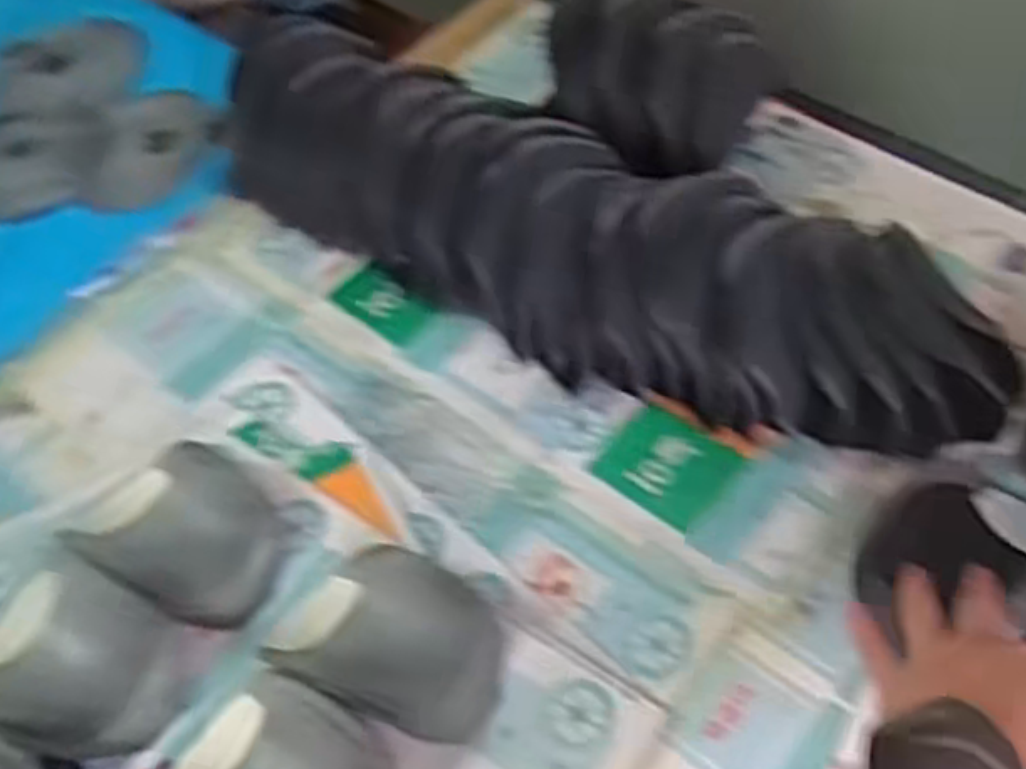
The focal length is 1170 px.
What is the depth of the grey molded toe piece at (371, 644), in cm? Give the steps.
Endpoints: (281, 621), (488, 722)
Actual size ≈ 13.5 cm
Apparent size = sqrt((488 - 281)^2 + (722 - 621)^2) = 230 px
Depth = focal length * actual size / apparent size = 1170 * 13.5 / 230 = 68.7 cm
